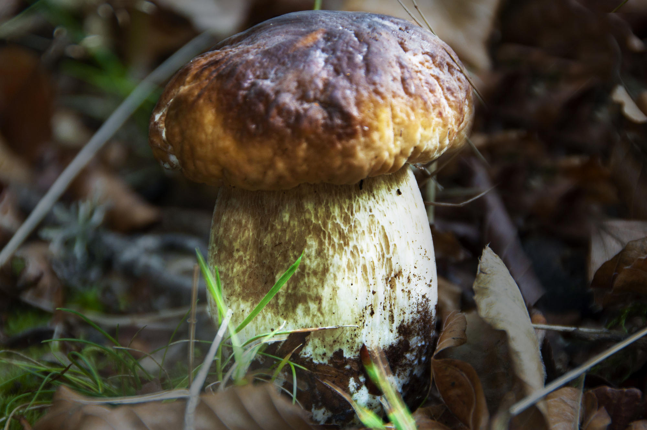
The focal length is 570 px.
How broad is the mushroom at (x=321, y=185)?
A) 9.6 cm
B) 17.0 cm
A

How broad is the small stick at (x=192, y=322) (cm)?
0.2 cm.

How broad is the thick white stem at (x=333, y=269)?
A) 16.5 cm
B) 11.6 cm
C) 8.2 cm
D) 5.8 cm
C

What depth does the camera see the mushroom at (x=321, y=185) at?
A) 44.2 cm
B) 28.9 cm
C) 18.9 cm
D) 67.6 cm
C

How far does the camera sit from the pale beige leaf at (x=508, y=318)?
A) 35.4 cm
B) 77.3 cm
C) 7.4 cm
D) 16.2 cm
D

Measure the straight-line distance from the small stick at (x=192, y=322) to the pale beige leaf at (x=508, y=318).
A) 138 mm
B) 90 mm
B

